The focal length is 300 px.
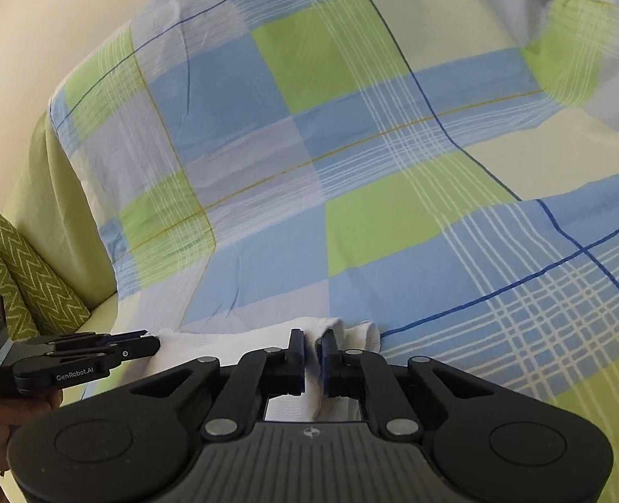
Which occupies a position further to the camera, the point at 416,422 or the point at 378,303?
the point at 378,303

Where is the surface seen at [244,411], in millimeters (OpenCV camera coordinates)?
(-15, 36, 61)

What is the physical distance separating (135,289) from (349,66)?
0.476 m

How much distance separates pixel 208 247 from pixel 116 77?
1.044ft

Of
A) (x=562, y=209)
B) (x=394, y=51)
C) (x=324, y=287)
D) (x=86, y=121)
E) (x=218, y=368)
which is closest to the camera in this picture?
(x=218, y=368)

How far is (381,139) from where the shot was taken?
365 millimetres

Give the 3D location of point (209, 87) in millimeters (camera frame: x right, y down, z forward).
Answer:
(-137, -226, 362)

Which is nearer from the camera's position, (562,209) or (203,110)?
(562,209)

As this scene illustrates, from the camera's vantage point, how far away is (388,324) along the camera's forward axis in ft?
0.564

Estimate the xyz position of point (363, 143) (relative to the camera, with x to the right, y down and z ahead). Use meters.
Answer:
(0.069, -0.138, 0.371)

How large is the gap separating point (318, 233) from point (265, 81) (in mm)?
228

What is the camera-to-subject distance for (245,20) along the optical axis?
328 mm

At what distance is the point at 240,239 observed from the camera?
39.3 cm

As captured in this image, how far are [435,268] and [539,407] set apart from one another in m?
0.144

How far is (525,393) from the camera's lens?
96 millimetres

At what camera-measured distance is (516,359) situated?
0.112m

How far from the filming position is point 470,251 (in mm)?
181

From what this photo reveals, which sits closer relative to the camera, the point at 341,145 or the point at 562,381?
the point at 562,381

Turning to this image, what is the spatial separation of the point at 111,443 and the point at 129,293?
1.648 feet

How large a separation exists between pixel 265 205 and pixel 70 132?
393 millimetres

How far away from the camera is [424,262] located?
19.8 cm

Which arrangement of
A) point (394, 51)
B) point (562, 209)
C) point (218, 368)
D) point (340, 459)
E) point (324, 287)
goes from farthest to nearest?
point (394, 51)
point (324, 287)
point (562, 209)
point (218, 368)
point (340, 459)

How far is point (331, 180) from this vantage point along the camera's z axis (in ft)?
1.238
